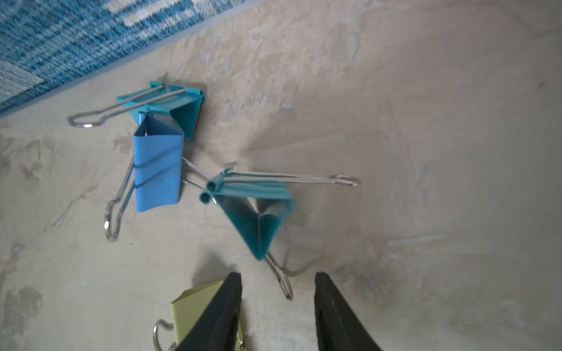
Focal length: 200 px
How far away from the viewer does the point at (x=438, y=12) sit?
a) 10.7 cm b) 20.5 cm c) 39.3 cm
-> a
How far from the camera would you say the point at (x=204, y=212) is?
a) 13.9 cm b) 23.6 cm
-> a
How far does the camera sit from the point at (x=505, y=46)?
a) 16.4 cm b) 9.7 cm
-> b
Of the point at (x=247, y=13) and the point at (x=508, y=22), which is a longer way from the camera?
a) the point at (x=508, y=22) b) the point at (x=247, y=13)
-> b
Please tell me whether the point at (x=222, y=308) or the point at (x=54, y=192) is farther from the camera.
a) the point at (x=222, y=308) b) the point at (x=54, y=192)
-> b
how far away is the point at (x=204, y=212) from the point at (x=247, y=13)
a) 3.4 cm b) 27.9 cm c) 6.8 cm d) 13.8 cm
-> d
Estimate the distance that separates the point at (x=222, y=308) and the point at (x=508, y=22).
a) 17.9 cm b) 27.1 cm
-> a
